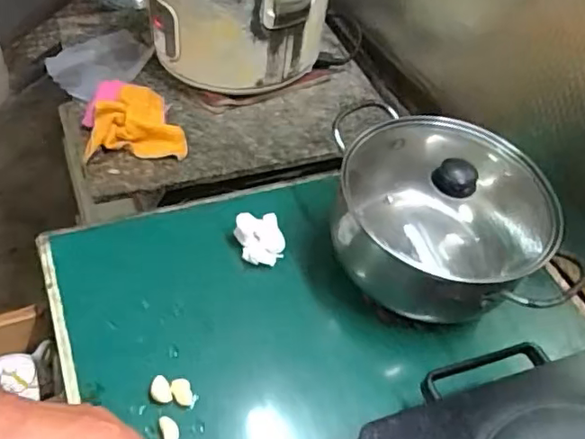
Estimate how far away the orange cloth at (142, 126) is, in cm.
79.7
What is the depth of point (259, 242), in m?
0.641
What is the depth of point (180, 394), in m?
0.547
